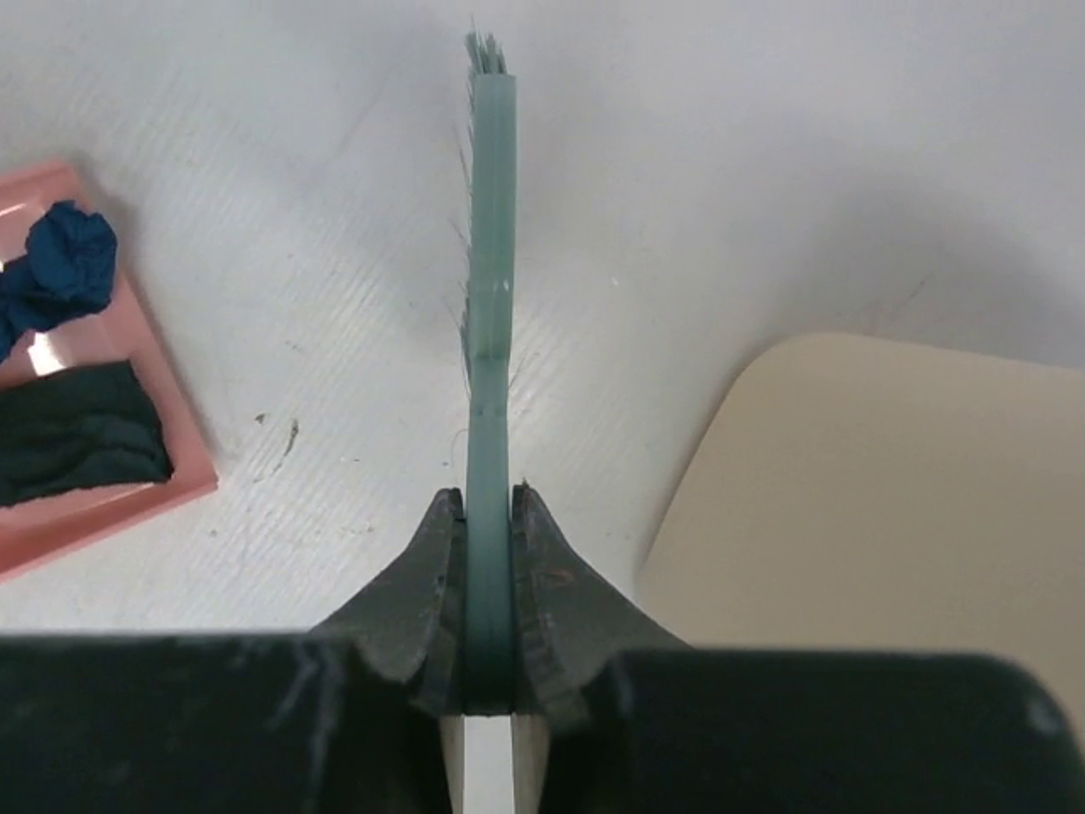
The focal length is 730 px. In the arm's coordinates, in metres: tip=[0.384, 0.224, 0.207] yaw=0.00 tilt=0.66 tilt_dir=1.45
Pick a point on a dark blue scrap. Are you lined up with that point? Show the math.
Dark blue scrap: at (50, 287)
Going straight down, the gripper lands at: (457, 361)
Error right in the picture: about -0.165 m
Error up in the picture: about 0.036 m
Picture right, in the arm's axes = (cos(yaw), sin(yaw)) = (cos(0.00), sin(0.00)) = (1.000, 0.000)
Picture up, in the arm's axes = (-sin(yaw), cos(yaw)) = (0.000, 1.000)
Move = error right * picture right + error up * picture up = -0.165 * (1.000, 0.000) + 0.036 * (0.000, 1.000) = (-0.165, 0.036) m
New position = tip + move = (0.384, 0.224) + (-0.165, 0.036) = (0.219, 0.260) m
Length of the move = sqrt((-0.165)^2 + 0.036^2) = 0.169 m
Lined up (within 0.02 m)? 0.169 >= 0.02, so no
